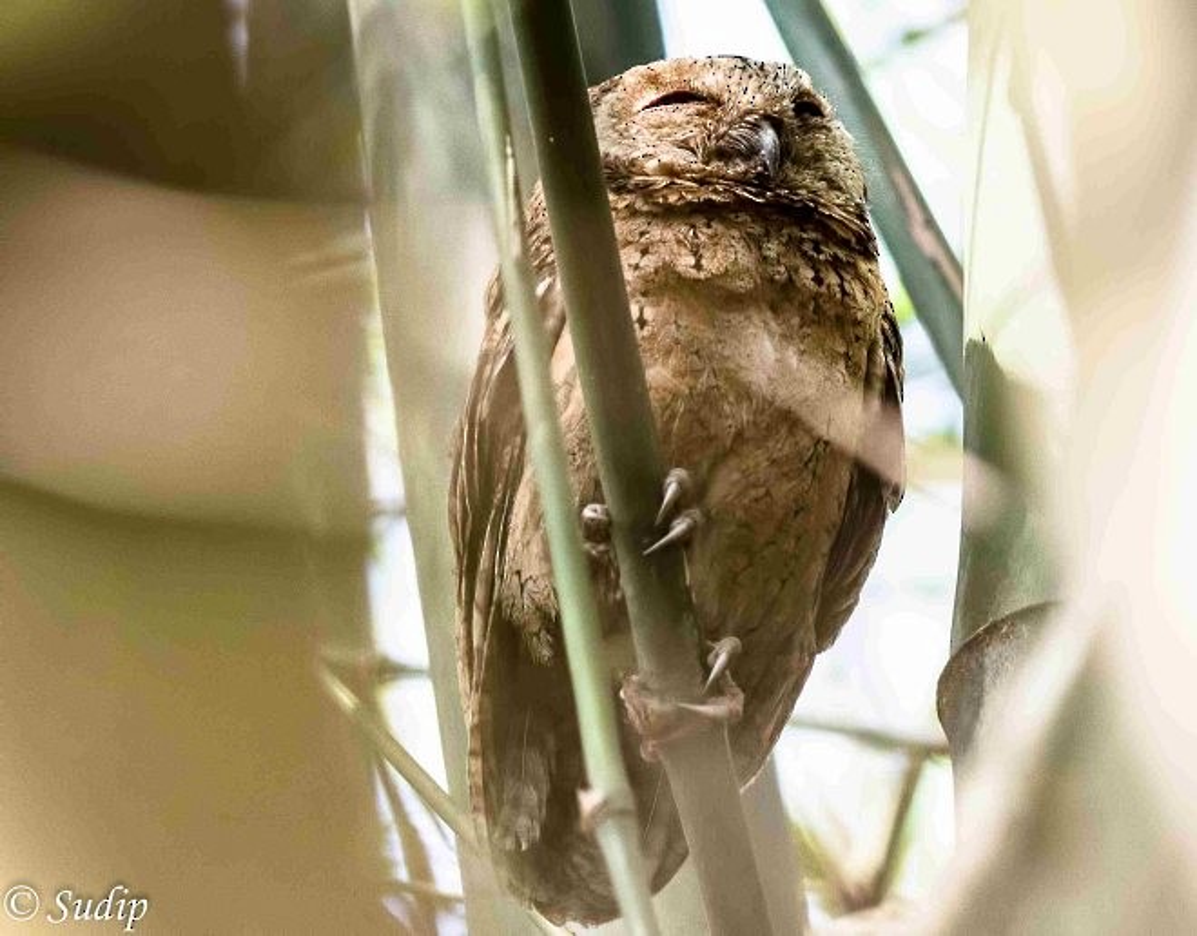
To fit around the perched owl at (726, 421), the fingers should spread 0.103 meters.
